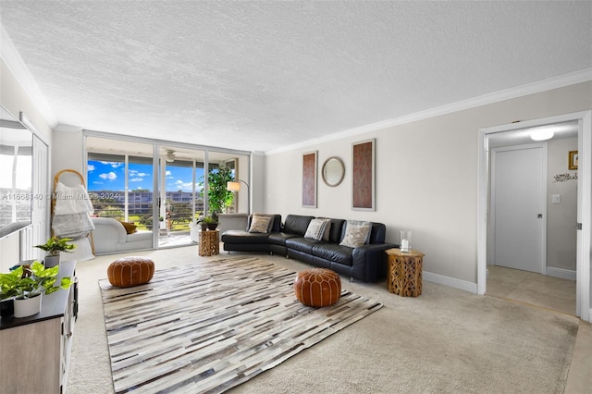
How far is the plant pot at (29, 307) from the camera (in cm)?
139.5
